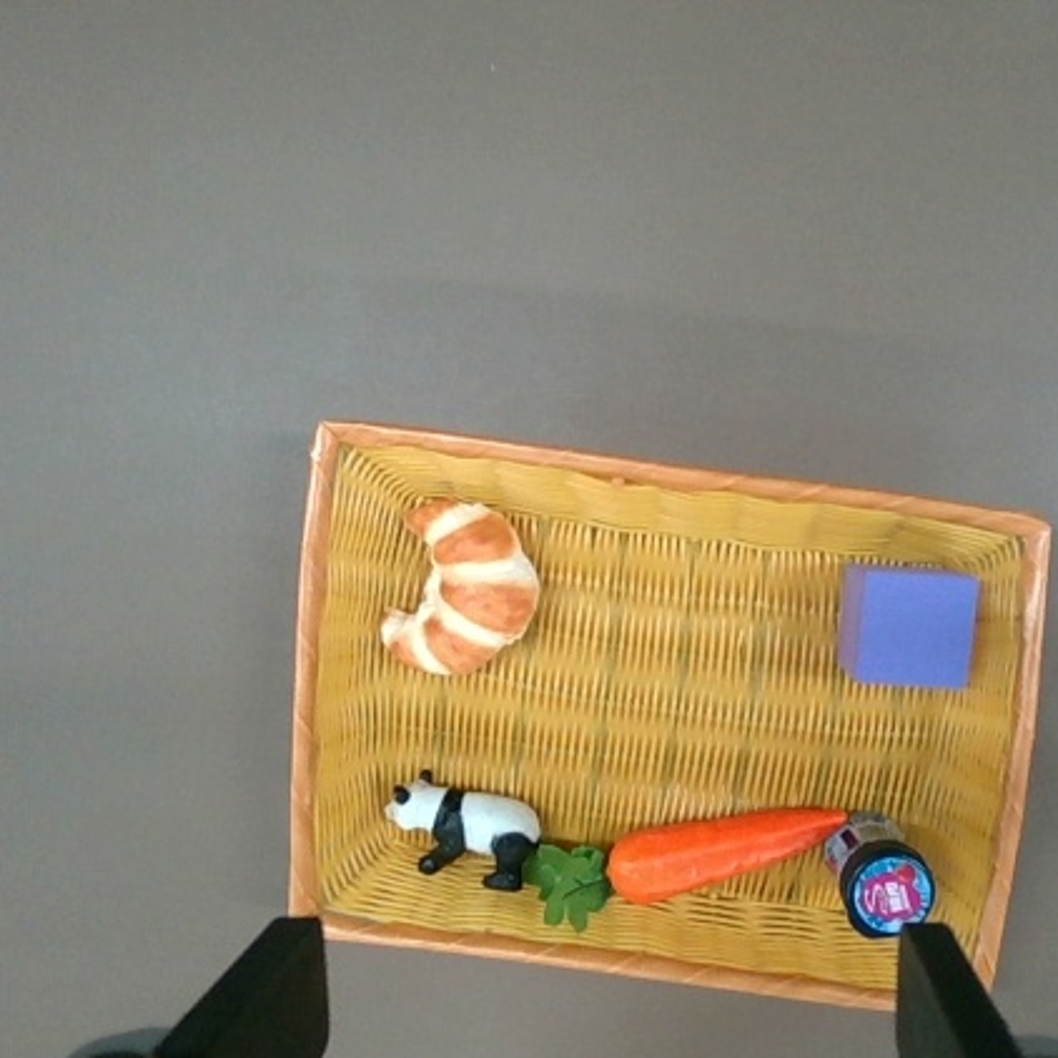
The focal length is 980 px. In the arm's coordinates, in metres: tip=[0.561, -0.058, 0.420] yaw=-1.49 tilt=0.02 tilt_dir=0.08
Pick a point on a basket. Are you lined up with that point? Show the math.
Basket: pixel (673, 688)
Spot straight below the gripper: (656, 668)
Offset right in the picture ≈ 0.010 m
Offset up in the picture ≈ -0.013 m
Picture right, in the arm's axes = (cos(yaw), sin(yaw)) = (cos(-1.49), sin(-1.49)) = (0.081, -0.997)
Picture up, in the arm's axes = (-sin(yaw), cos(yaw)) = (0.997, 0.081)
Move = offset right × picture right + offset up × picture up = 0.010 × (0.081, -0.997) + (-0.013) × (0.997, 0.081) = (-0.012, -0.011) m
New position = tip + move = (0.561, -0.058) + (-0.012, -0.011) = (0.549, -0.069) m
Length of the move = √((-0.012)² + (-0.011)²) = 0.016 m
Lined up (within 0.02 m)? 0.016 < 0.02, so yes
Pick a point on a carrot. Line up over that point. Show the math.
Carrot: pixel (655, 863)
Spot straight below the gripper: (656, 668)
Offset right in the picture ≈ -0.002 m
Offset up in the picture ≈ -0.110 m
Picture right, in the arm's axes = (cos(yaw), sin(yaw)) = (cos(-1.49), sin(-1.49)) = (0.081, -0.997)
Picture up, in the arm's axes = (-sin(yaw), cos(yaw)) = (0.997, 0.081)
Move = offset right × picture right + offset up × picture up = -0.002 × (0.081, -0.997) + (-0.110) × (0.997, 0.081) = (-0.110, -0.007) m
New position = tip + move = (0.561, -0.058) + (-0.110, -0.007) = (0.451, -0.065) m
Length of the move = √((-0.110)² + (-0.007)²) = 0.110 m
Lined up before the move (within 0.02 m)? 0.110 ≥ 0.02, so no
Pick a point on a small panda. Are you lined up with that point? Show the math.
Small panda: pixel (490, 826)
Spot straight below the gripper: (656, 668)
Offset right in the picture ≈ -0.097 m
Offset up in the picture ≈ -0.086 m
Picture right, in the arm's axes = (cos(yaw), sin(yaw)) = (cos(-1.49), sin(-1.49)) = (0.081, -0.997)
Picture up, in the arm's axes = (-sin(yaw), cos(yaw)) = (0.997, 0.081)
Move = offset right × picture right + offset up × picture up = -0.097 × (0.081, -0.997) + (-0.086) × (0.997, 0.081) = (-0.094, 0.090) m
New position = tip + move = (0.561, -0.058) + (-0.094, 0.090) = (0.467, 0.032) m
Length of the move = √((-0.094)² + 0.090²) = 0.130 m
Lined up (within 0.02 m)? 0.130 ≥ 0.02, so no
